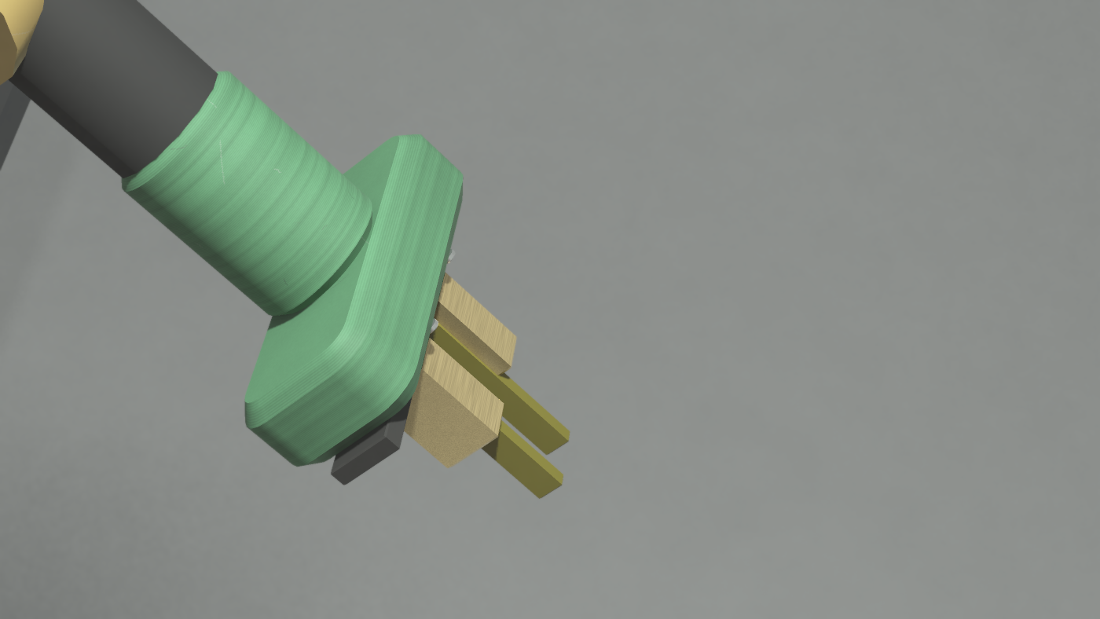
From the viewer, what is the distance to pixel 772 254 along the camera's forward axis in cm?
226.0

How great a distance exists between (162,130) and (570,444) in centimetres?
153.1

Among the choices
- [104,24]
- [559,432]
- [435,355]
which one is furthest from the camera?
[559,432]

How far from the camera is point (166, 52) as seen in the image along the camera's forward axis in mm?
576

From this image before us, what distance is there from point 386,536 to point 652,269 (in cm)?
42.8

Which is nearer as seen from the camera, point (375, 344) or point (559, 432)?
point (375, 344)

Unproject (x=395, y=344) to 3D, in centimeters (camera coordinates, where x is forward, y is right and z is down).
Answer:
(57.7, -4.2, 0.9)

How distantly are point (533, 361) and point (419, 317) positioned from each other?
1.552m

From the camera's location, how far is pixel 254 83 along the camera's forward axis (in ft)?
7.616

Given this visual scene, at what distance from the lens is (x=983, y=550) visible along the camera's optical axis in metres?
2.070

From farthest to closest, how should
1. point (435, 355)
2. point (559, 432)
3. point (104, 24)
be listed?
point (559, 432), point (435, 355), point (104, 24)

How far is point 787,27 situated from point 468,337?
1.876 meters

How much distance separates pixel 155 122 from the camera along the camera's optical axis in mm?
574

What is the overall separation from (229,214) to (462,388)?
8.6cm

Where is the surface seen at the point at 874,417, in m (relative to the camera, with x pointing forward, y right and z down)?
(2.150, 0.327, 0.109)

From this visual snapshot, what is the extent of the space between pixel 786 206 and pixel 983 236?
216 mm

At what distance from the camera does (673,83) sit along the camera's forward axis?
2.391 meters

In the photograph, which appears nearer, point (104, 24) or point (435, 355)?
point (104, 24)

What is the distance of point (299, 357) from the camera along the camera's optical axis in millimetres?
581

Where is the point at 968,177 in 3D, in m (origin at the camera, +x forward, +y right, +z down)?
(2.356, 0.462, -0.145)

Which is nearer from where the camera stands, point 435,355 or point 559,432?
point 435,355

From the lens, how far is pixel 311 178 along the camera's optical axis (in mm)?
595

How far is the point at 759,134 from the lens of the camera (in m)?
2.359
